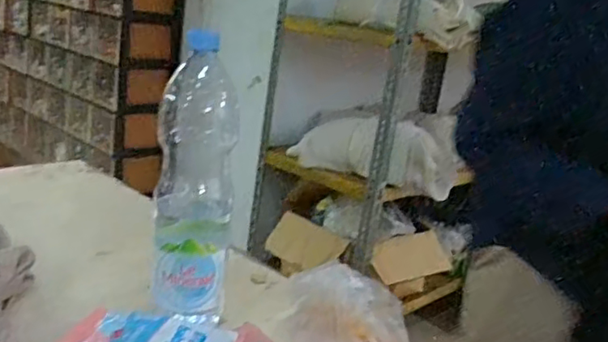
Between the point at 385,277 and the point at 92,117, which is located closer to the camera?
the point at 385,277

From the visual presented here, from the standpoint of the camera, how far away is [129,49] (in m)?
2.20

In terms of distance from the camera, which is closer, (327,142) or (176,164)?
(176,164)

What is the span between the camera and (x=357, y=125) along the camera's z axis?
1.74m

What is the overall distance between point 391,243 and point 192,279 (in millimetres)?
1235

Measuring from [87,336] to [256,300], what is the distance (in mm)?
230

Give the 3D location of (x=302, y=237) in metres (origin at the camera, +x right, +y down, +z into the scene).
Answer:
(-0.004, 0.215, 1.954)

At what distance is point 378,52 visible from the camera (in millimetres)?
1708

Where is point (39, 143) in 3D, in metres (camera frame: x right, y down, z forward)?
(-1.147, -0.121, 2.625)

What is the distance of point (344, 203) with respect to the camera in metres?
1.82

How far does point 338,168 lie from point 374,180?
0.13 m

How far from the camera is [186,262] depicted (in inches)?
25.38

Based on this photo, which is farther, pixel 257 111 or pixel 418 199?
pixel 257 111

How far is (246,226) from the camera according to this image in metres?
2.12

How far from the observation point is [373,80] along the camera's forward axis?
5.711ft

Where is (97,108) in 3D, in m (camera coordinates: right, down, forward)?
(-0.807, -0.246, 2.368)

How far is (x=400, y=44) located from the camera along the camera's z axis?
1642mm

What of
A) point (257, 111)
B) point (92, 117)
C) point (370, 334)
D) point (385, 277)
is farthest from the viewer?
point (92, 117)

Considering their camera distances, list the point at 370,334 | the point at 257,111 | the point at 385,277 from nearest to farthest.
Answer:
the point at 370,334 < the point at 385,277 < the point at 257,111

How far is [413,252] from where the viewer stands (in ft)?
6.20

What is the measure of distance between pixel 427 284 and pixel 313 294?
59.13 inches

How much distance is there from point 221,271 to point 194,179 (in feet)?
0.35

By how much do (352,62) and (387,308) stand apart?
1.24 m
